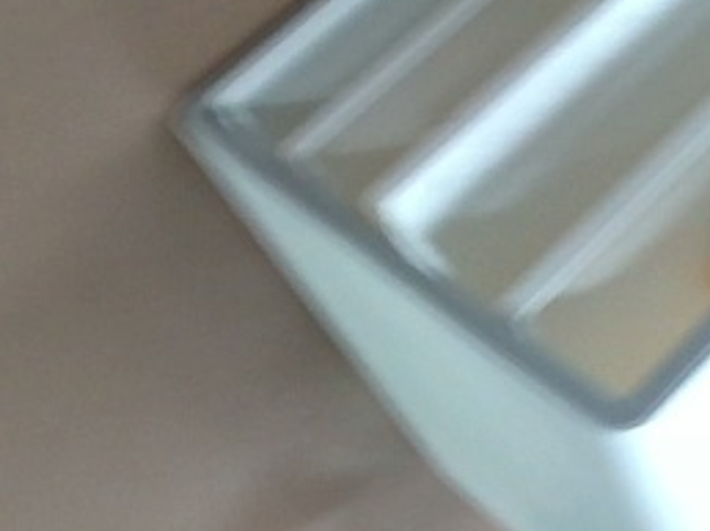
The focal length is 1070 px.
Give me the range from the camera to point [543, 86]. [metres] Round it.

0.42 meters

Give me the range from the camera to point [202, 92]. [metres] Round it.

0.51 meters

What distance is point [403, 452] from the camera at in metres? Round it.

0.74 meters

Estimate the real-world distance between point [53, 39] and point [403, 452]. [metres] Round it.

0.39 meters

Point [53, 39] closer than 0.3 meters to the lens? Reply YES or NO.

NO

